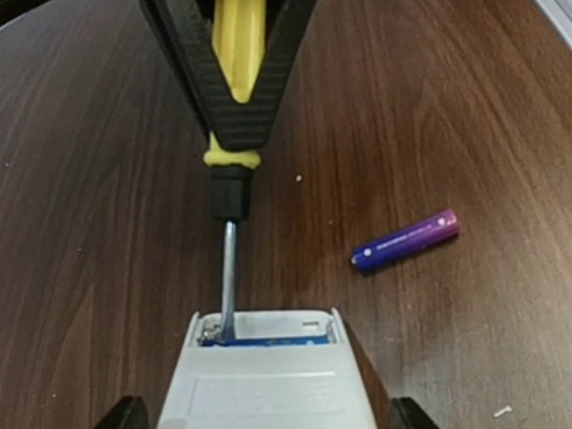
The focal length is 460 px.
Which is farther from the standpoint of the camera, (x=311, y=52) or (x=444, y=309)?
(x=311, y=52)

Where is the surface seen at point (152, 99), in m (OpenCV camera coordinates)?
(-0.091, -0.079, 0.298)

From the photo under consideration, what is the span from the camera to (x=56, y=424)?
186mm

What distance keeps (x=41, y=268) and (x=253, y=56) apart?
0.189 m

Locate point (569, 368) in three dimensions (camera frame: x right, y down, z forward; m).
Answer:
(0.098, 0.054, 0.132)

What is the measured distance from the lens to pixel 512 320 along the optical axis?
14.9 centimetres

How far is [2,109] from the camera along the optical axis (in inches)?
15.81

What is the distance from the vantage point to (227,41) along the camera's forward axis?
14.5cm

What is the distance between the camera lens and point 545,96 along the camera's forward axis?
0.191m

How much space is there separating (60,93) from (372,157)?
0.295m

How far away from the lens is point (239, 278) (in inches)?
7.80

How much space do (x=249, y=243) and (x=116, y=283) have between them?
73mm

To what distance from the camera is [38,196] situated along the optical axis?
0.287 metres

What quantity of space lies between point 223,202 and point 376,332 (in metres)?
0.073

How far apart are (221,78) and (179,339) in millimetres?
113

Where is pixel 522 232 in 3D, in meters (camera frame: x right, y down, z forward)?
(0.092, 0.008, 0.164)

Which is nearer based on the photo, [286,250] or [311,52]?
[286,250]

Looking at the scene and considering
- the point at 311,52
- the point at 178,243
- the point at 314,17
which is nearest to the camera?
the point at 178,243

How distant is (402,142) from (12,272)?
24.3 cm

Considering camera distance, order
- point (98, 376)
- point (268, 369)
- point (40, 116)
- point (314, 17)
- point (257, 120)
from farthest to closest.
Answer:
point (40, 116)
point (314, 17)
point (98, 376)
point (257, 120)
point (268, 369)

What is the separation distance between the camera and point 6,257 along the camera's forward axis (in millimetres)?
265

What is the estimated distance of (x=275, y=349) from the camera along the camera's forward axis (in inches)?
5.30

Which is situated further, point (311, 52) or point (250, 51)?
point (311, 52)
